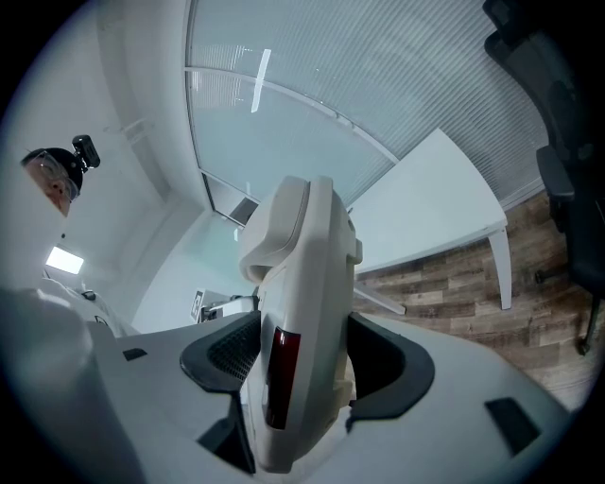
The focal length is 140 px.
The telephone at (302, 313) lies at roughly 0.072 metres from the camera.
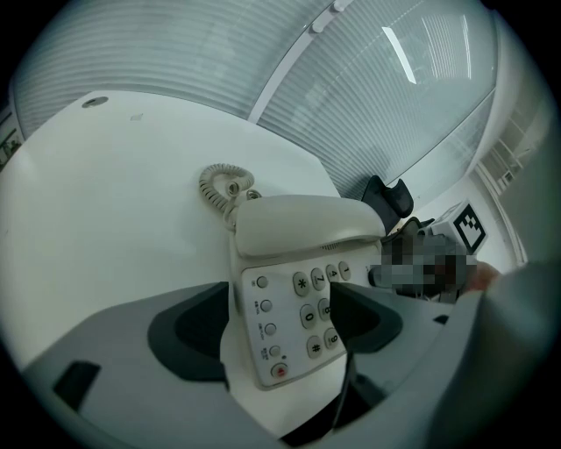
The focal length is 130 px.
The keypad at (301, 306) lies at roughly 0.087 metres from the camera.
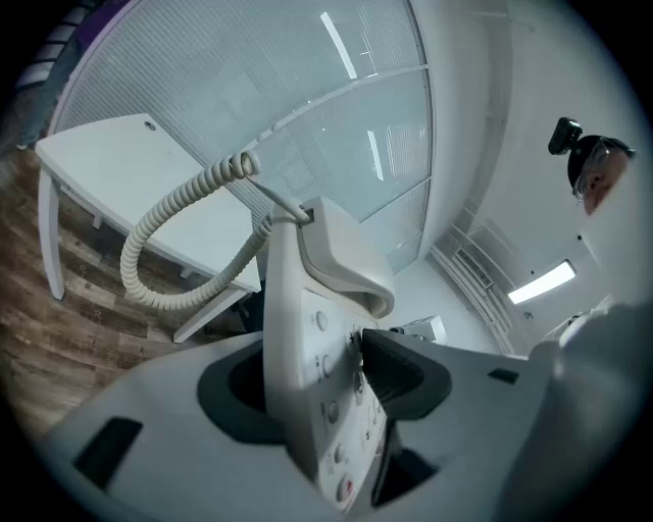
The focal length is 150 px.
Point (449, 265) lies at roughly 2.485 metres from the camera.
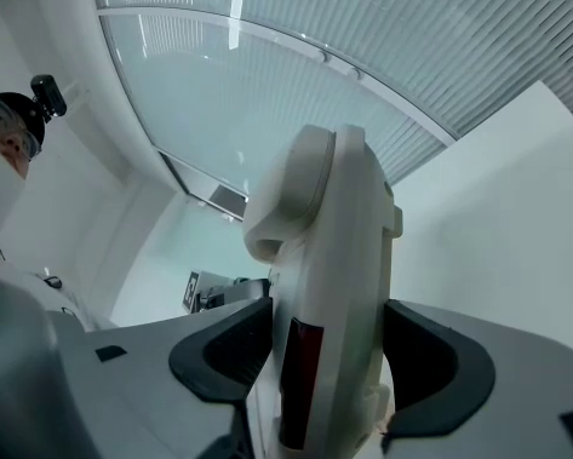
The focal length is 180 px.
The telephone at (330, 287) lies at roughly 0.075 metres from the camera.
